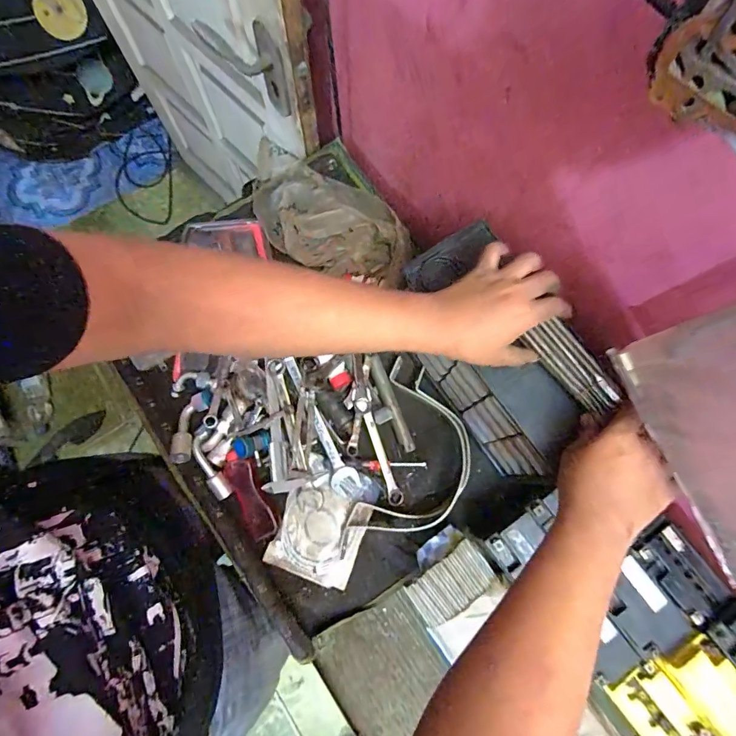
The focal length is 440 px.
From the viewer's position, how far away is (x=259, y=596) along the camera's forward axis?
1.990ft

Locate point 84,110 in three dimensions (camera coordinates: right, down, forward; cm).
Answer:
(-99.2, -90.2, 153.0)

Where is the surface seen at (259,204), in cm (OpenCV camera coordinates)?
(-18.1, -27.3, 72.9)

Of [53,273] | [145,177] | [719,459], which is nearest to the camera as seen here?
[53,273]

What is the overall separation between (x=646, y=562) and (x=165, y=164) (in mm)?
1836

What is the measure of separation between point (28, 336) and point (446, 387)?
0.501m

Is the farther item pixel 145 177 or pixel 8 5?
pixel 145 177

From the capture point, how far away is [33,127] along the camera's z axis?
1510 mm

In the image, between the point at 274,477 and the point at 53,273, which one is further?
the point at 274,477

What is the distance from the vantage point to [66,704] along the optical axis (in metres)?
0.254

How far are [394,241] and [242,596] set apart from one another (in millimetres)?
570

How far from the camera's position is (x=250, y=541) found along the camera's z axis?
2.040 feet

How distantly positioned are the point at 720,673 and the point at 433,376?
47.7 centimetres

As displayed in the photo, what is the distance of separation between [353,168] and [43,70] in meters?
1.295

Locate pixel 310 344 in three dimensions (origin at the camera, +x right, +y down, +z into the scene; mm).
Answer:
(-48, -20, 369)

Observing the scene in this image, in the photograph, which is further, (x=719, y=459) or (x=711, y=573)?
(x=711, y=573)

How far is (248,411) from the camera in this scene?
65.4cm

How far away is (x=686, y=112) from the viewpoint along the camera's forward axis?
0.227m

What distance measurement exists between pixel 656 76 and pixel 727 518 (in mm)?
316

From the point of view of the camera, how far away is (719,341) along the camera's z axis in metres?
0.291

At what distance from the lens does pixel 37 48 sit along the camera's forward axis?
4.320 feet

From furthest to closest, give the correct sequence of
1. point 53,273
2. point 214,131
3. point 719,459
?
point 214,131 → point 719,459 → point 53,273

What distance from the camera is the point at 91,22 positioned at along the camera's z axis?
1.278 m
